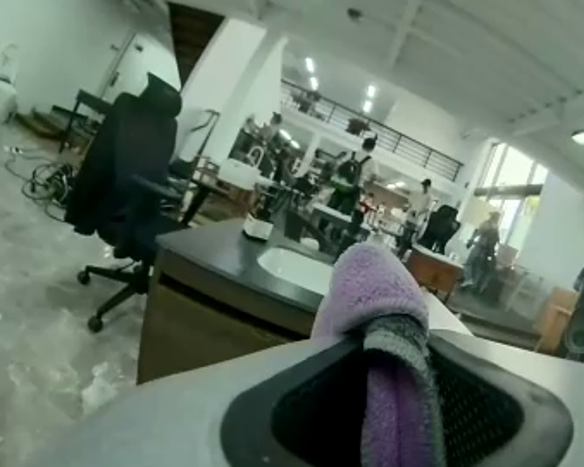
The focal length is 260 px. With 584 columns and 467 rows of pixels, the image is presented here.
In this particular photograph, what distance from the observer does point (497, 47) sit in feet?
5.126

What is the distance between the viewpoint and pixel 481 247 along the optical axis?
3.940 metres

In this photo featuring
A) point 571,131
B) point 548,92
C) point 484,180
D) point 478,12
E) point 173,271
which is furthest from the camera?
point 484,180

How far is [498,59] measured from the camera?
1684 mm

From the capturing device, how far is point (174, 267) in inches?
22.08

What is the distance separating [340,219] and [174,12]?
4.483 m

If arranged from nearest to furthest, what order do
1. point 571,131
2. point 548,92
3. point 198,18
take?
point 548,92 → point 571,131 → point 198,18

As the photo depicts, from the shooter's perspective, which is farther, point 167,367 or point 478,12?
point 478,12

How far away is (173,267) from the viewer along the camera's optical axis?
22.12 inches

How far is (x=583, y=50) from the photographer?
0.899 metres

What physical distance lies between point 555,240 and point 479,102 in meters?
2.854

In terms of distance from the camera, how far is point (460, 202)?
463.9cm

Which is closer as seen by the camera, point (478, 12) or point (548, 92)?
point (478, 12)

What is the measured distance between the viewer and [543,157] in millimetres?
2509

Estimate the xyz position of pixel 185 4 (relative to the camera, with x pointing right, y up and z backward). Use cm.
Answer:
(-192.7, 336.1, -329.2)

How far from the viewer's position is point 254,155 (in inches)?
133.23

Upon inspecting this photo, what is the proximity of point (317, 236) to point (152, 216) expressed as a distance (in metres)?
1.403

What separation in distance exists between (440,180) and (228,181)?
13.865 feet

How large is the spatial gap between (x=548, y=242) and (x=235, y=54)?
624.9cm

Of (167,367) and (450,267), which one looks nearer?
(167,367)

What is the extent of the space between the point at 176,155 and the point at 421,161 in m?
4.487

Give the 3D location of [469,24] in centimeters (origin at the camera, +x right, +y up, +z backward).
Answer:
(146.0, 191.6, -153.6)

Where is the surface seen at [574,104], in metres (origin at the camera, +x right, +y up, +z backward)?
(2.736, 1.299, -1.397)
